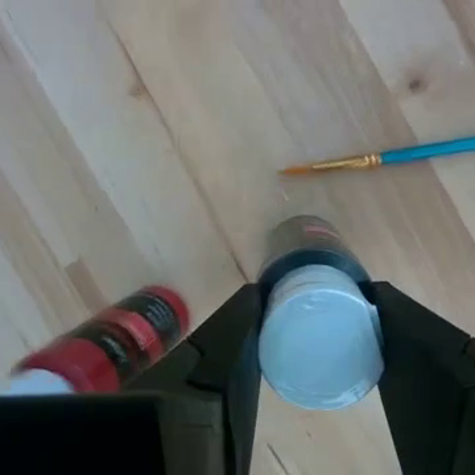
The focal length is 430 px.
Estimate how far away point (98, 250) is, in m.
0.210
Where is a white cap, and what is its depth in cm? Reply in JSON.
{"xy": [321, 363], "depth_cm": 8.6}
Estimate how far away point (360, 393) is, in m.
0.087
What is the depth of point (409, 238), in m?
0.179
